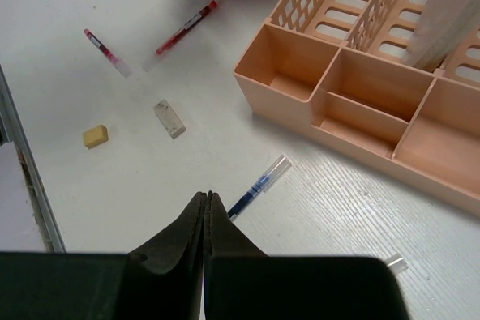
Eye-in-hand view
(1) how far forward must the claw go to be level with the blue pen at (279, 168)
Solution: 14.0 centimetres
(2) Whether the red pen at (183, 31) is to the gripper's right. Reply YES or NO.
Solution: NO
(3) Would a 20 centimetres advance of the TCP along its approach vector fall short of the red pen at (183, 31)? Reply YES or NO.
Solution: YES
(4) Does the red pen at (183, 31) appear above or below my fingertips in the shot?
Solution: above
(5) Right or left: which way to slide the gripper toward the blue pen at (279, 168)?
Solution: right
